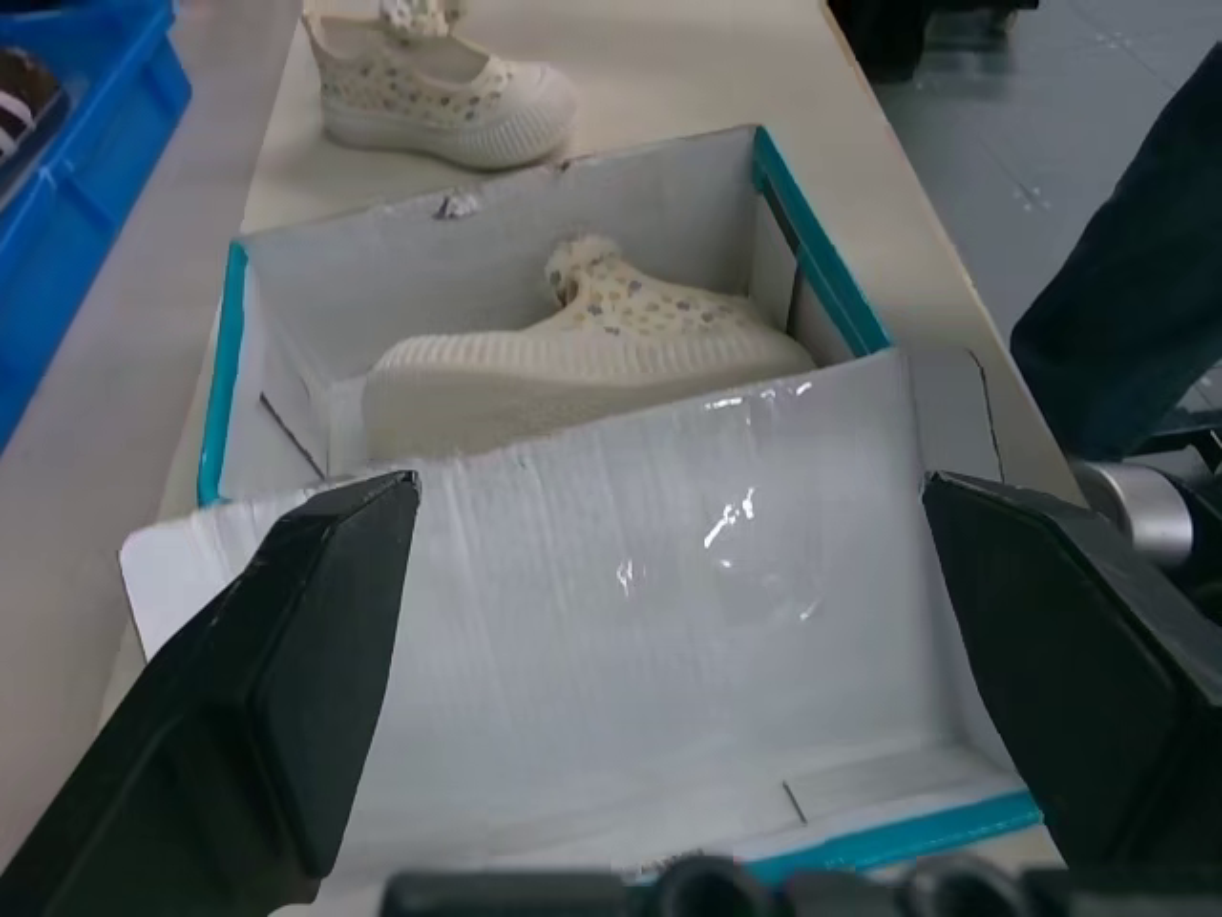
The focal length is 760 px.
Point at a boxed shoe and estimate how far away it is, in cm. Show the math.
Location: (571, 352)
Endpoints: (366, 384), (728, 294)
Apparent size = √((728 - 366)² + (384 - 294)²) = 373 px
Real size ≈ 14.2 cm
Distance from the camera = focal length · real size / apparent size = 760 · 14.2 / 373 = 28.9 cm
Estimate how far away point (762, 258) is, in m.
0.308
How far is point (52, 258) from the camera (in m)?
0.389
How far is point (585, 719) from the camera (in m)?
0.221
